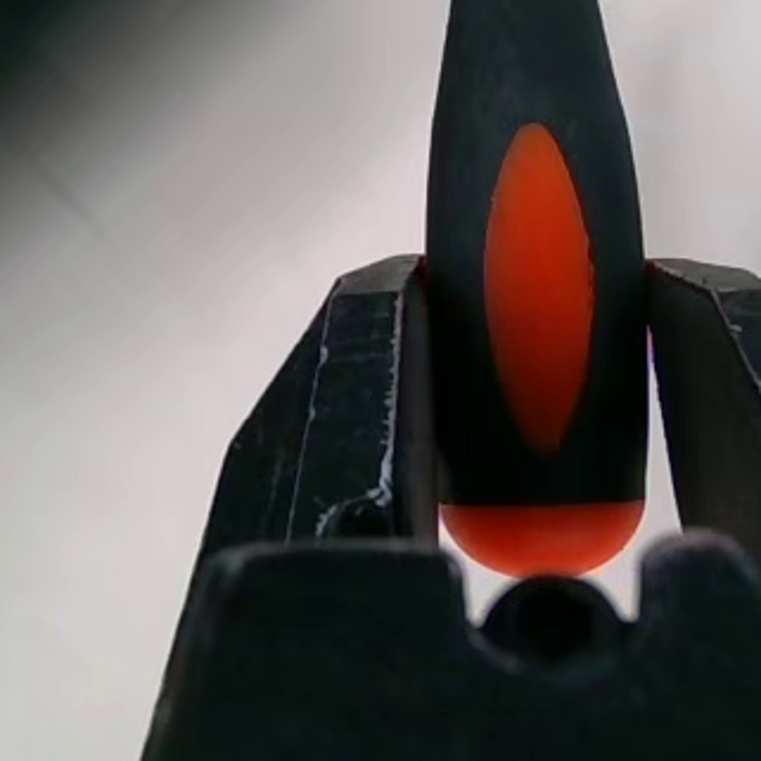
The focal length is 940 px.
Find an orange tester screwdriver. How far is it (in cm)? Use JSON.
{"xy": [534, 214], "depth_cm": 9.6}
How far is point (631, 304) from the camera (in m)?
0.098
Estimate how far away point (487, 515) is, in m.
0.096
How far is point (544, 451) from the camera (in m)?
0.094
